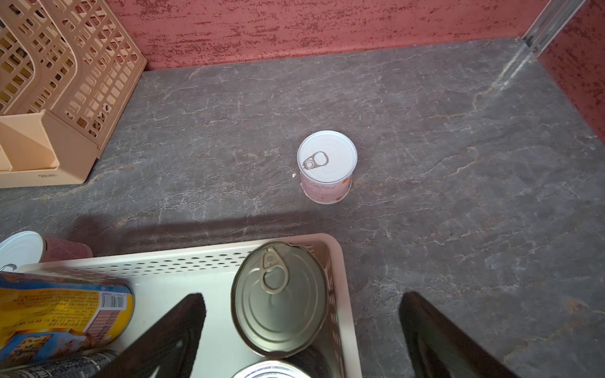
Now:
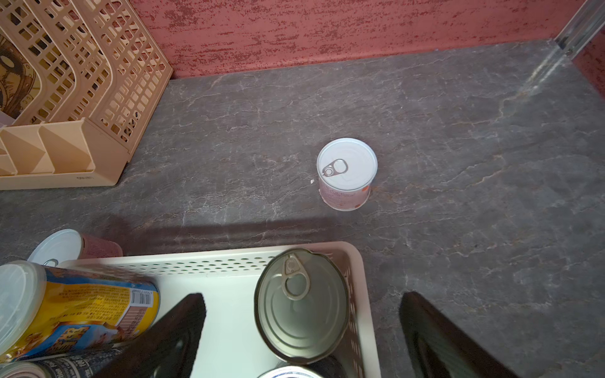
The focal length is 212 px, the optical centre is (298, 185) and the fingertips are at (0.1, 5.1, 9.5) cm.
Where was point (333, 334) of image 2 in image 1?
[312, 325]
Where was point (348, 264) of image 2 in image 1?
[328, 257]
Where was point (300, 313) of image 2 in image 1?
[278, 307]
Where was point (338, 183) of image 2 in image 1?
[318, 176]
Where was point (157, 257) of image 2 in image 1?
[129, 257]
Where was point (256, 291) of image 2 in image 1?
[233, 287]
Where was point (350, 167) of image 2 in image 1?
[330, 160]
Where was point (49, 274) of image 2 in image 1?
[2, 280]
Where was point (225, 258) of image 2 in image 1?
[203, 255]
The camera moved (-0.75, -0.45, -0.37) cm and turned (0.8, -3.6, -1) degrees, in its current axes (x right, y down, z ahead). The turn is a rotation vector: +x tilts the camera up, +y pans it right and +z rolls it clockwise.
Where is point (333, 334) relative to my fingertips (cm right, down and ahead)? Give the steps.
Match in image 1: (312, 325)
Lens distortion: small
Without the rotation = (312, 325) rotated by (-0.8, 3.6, 1) degrees = (323, 330)
Disparity in x = 323 - 333 = -10 px
Pixels from centre = 323 - 298 = 25 px
Depth = (focal length · move right - pixels from centre · move ahead) / disparity = (212 · (-0.75) - 25 · (-0.37)) / (-10) = (-159 - (-9.25)) / (-10) = -149.75 / (-10) = 15.0 cm
Right of the camera ≈ 2.5 cm
Down from the camera ≈ 9.8 cm
Offset = (right, down, depth) - fingertips = (2.5, 9.8, 15.0) - (0.1, 5.1, 9.5) = (2.4, 4.7, 5.5) cm
Would closing now pinch that exact spot? no
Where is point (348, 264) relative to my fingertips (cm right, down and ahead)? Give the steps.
Match in image 1: (328, 257)
Lens distortion: small
Without the rotation = (328, 257) rotated by (-0.8, 3.6, 1) degrees = (341, 262)
Disparity in x = 341 - 348 = -7 px, too small to triangulate
Depth by eye ≈ 20.0 cm
Right of the camera ≈ 4.7 cm
Down from the camera ≈ 7.0 cm
Offset = (right, down, depth) - fingertips = (4.7, 7.0, 20.0) - (0.1, 5.1, 9.5) = (4.6, 1.9, 10.5) cm
Would closing now pinch that exact spot? no
